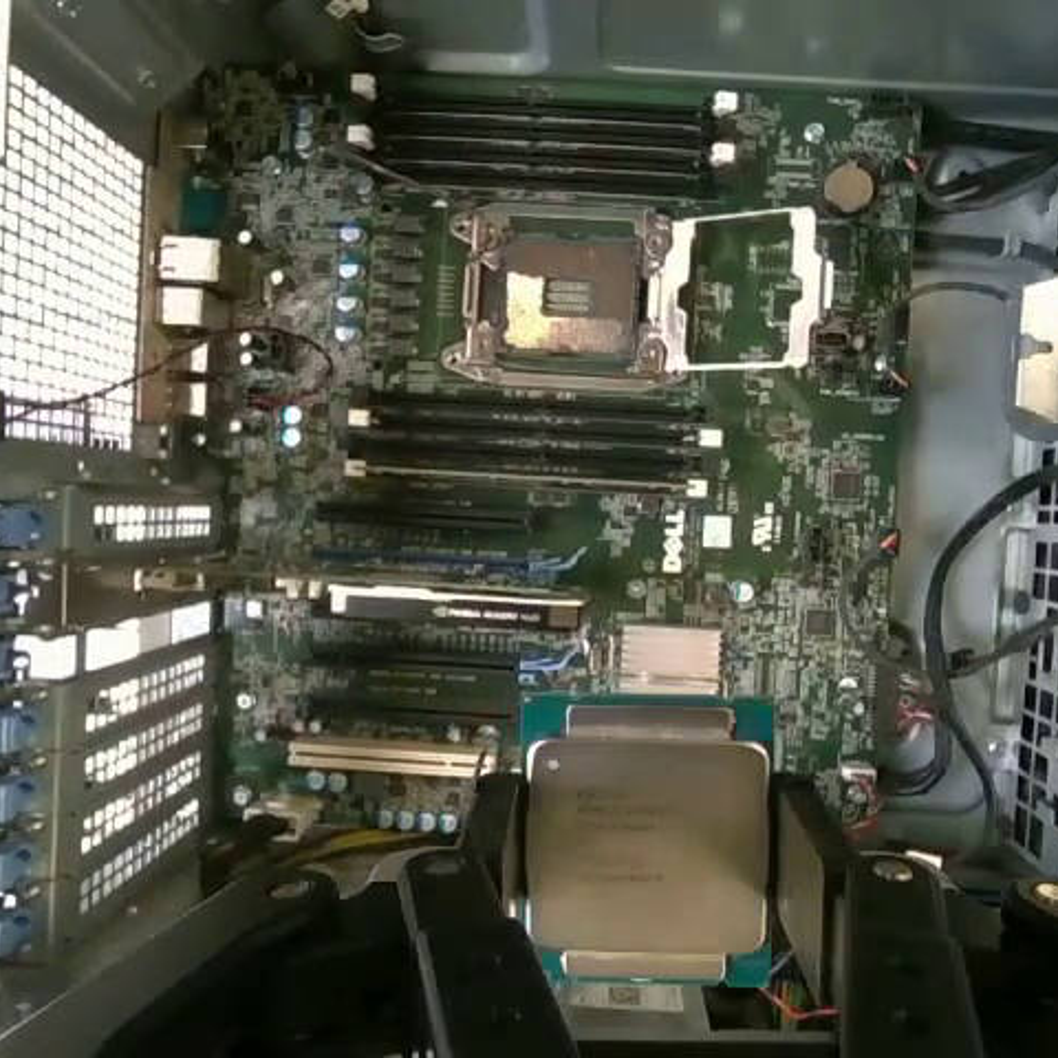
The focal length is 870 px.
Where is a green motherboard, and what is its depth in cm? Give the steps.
Location: (574, 450)
Edges: (220, 444), (894, 471)
Size in pixels = √((894 - 220)² + (471 - 444)²) = 675 px
Actual size ≈ 28.7 cm
Depth = focal length × actual size / size in pixels = 870 × 28.7 / 675 = 37.0 cm
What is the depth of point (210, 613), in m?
0.371
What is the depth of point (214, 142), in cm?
35.9
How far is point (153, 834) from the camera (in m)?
0.329
